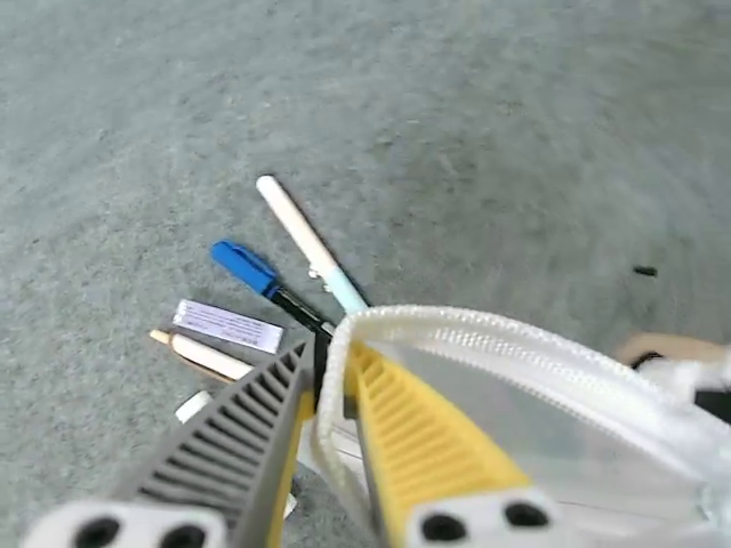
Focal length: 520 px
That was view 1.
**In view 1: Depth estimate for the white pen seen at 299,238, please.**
11.5 in.

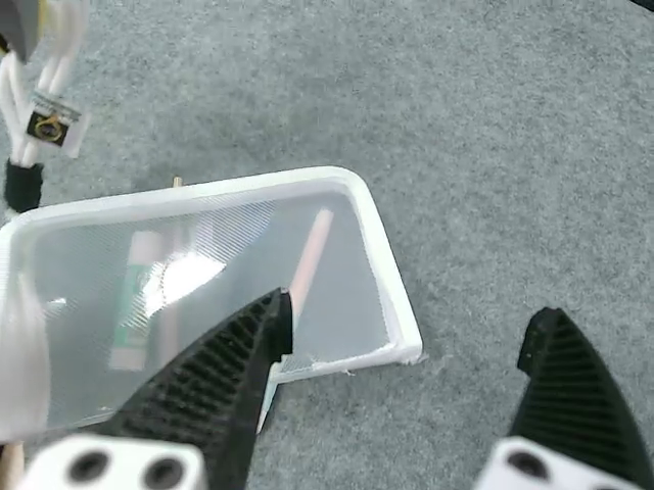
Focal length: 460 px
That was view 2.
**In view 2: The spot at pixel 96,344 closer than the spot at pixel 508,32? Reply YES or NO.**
YES.

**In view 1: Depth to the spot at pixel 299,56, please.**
12.0 in.

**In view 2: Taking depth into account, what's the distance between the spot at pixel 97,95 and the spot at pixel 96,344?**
8.6 in.

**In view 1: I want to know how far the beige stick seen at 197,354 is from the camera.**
11.0 in.

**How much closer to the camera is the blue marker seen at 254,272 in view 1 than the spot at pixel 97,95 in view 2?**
1.7 in.

